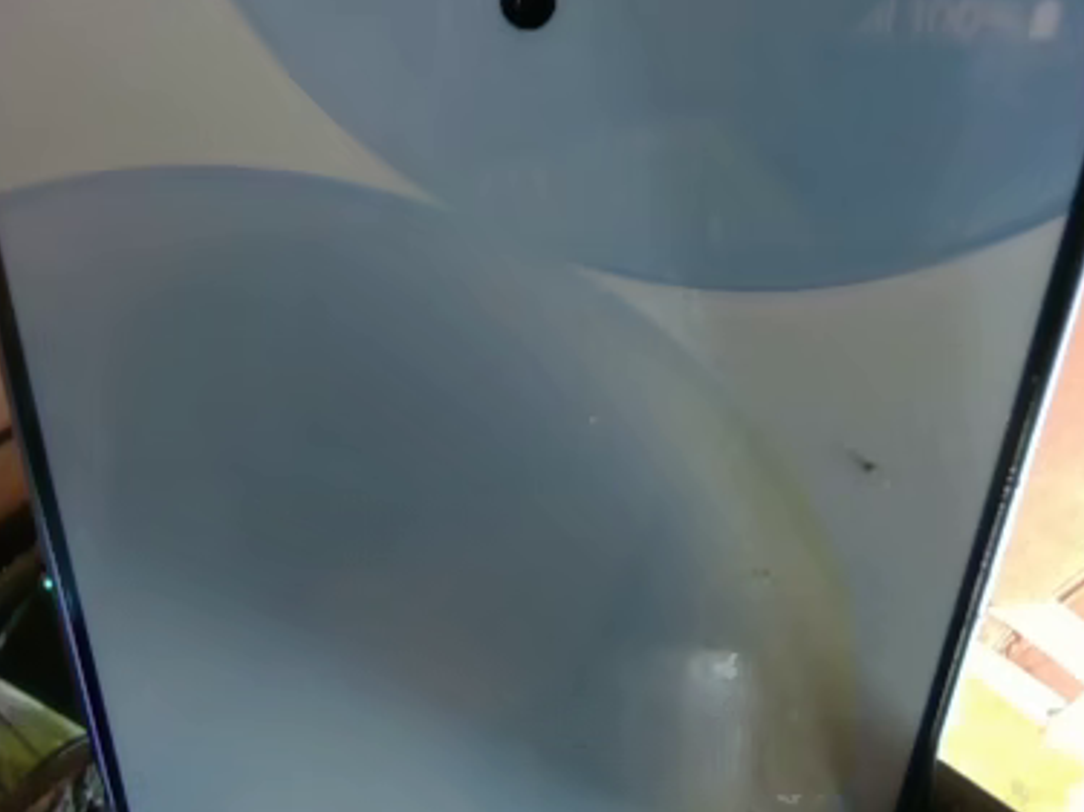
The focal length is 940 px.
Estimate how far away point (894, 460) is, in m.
0.07
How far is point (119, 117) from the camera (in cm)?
6.1
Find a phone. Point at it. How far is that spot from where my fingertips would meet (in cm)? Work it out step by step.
Where the fingertips would meet: pixel (513, 793), depth ≈ 9.5 cm
Phone: pixel (536, 255), depth ≈ 6.4 cm
Ahead = object depth - fingertip depth = 6.4 - 9.5 = -3.1 cm
Right of the fingertips ≈ 0.2 cm
Down from the fingertips ≈ -4.8 cm
Total distance = sqrt(ahead^2 + right^2 + down^2) = sqrt((-3.1)^2 + 0.2^2 + (-4.8)^2) = 5.7 cm
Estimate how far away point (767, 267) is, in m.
0.06
